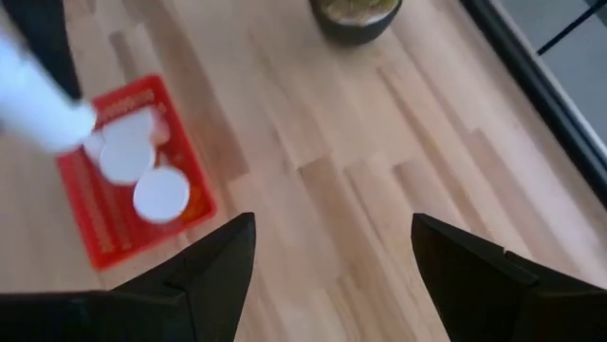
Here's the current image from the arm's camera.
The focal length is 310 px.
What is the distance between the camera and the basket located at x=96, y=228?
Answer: Depth: 10.7 in.
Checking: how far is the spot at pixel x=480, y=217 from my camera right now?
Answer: It's roughly 12.7 in from the lens.
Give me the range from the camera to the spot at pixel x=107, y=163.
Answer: Maybe 10.3 in.
